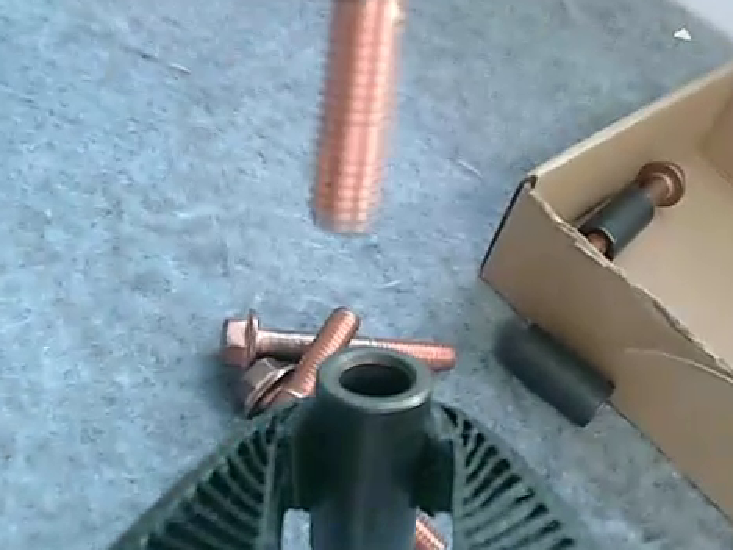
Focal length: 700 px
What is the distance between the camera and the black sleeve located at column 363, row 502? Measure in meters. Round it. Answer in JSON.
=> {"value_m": 0.11}
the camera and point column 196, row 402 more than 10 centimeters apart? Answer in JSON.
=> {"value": true}
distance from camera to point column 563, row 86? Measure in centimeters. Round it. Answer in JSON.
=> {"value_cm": 36}
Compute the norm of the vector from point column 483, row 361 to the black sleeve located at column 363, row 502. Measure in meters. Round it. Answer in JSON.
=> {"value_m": 0.14}
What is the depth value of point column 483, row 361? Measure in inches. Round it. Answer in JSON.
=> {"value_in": 10}
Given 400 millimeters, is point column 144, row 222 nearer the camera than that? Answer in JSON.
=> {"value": true}
